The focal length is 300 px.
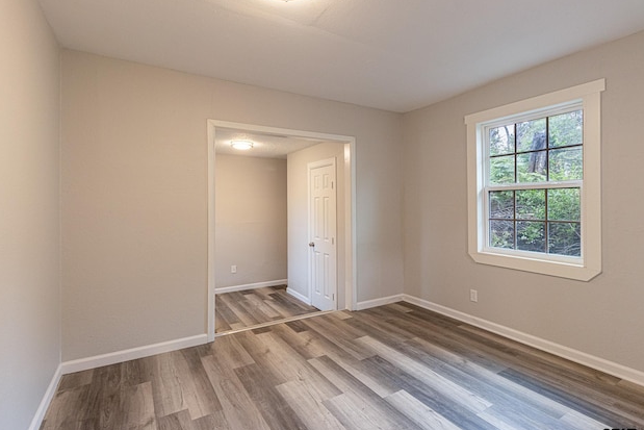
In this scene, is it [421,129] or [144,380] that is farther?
[421,129]

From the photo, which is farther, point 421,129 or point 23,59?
point 421,129

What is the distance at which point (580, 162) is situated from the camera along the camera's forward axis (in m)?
2.56

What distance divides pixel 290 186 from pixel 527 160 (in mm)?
3670

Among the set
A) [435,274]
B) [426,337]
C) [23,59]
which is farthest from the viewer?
[435,274]

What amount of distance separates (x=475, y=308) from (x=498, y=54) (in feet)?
8.07

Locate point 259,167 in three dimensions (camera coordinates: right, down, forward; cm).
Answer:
(-122, -93, 591)

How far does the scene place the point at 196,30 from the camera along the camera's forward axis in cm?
214

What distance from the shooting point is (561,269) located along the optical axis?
8.55 feet

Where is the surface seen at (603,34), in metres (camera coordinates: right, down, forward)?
(2.04, -1.30, 2.22)

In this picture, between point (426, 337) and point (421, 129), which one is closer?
point (426, 337)

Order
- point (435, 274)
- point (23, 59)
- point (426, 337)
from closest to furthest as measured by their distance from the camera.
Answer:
point (23, 59) → point (426, 337) → point (435, 274)

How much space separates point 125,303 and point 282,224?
3.77m

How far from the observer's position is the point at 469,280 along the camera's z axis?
3.36 meters

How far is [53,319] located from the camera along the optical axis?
2.15 m

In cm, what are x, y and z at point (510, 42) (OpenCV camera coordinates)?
(143, -131, 232)

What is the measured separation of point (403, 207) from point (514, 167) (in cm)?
144

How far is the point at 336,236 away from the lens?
4.27m

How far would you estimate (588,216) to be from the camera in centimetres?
246

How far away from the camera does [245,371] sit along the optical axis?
2389mm

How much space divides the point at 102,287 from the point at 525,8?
365 cm

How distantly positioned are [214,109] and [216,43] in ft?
2.37

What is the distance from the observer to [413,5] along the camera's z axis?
1902 mm
